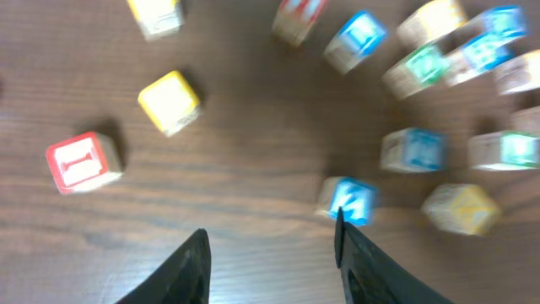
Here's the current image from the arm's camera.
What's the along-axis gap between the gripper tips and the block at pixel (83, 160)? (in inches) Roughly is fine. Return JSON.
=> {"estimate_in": 3}
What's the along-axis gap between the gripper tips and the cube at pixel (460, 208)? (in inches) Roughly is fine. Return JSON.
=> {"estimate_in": 4}
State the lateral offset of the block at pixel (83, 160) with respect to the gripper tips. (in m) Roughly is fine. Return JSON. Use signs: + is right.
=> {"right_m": -0.12}
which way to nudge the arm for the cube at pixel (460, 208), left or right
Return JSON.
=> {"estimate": "right"}
